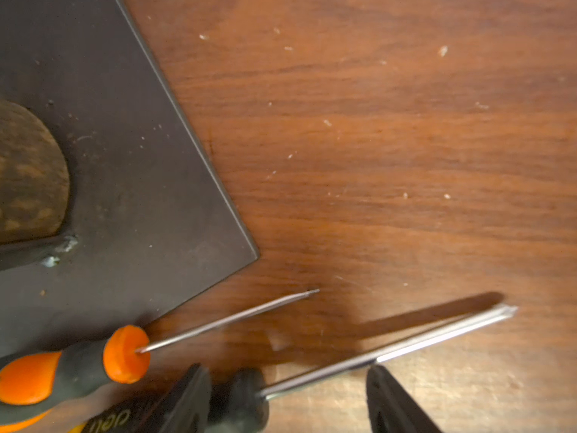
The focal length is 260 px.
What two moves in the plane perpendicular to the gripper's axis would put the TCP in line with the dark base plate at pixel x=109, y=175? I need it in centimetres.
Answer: Left by 6.9 cm; up by 5.8 cm.
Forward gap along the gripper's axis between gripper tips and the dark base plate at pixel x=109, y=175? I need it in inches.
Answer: 1.4 in.
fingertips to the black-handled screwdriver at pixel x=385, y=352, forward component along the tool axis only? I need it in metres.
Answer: 0.007 m.
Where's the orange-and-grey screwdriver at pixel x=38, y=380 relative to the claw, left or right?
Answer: Left.
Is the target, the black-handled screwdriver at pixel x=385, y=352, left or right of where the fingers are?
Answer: Right.
